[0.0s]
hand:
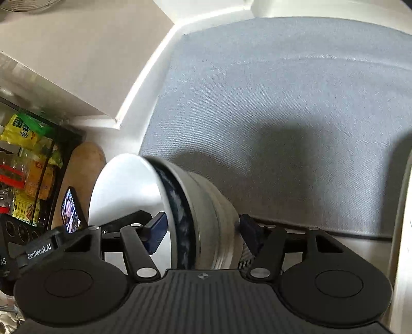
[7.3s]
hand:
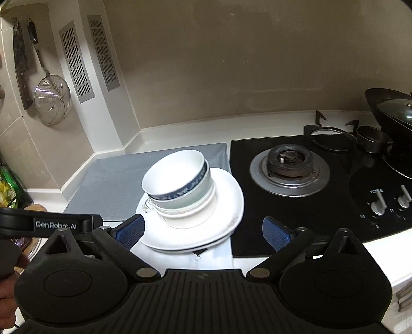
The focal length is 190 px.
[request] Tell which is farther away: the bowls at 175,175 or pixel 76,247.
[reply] the bowls at 175,175
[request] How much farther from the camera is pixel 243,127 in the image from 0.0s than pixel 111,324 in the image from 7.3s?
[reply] 17.9 centimetres
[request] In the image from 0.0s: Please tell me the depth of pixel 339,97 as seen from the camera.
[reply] around 16.0 centimetres
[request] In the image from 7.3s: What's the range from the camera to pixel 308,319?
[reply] around 3.4 centimetres
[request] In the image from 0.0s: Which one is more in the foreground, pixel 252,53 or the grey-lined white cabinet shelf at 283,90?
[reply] the grey-lined white cabinet shelf at 283,90
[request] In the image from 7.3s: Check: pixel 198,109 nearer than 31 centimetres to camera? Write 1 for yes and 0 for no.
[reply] 0
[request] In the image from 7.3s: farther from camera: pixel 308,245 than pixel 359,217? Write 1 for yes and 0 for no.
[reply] 0
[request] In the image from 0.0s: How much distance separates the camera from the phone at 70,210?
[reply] around 33.0 centimetres
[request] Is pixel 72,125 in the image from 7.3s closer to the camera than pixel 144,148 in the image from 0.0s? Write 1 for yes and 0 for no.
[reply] 0
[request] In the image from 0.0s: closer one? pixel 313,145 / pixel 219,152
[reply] pixel 313,145
